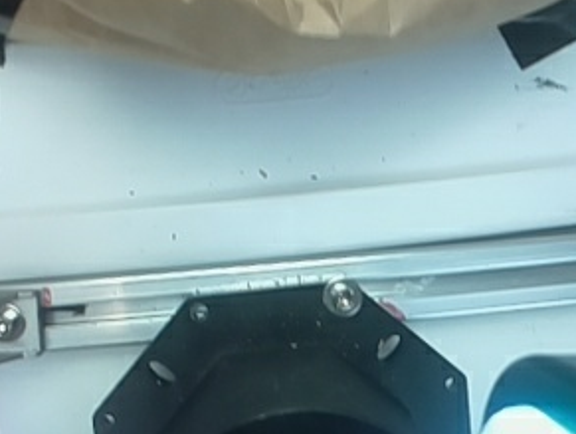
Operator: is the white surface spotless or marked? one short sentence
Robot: It's marked with a few dark specks.
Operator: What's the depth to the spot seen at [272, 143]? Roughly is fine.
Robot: 30 cm
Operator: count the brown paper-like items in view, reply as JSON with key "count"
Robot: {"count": 1}
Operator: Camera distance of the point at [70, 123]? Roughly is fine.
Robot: 30 cm
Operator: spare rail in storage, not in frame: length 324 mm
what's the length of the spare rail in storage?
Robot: 324 mm
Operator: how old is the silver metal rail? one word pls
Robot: Unknown
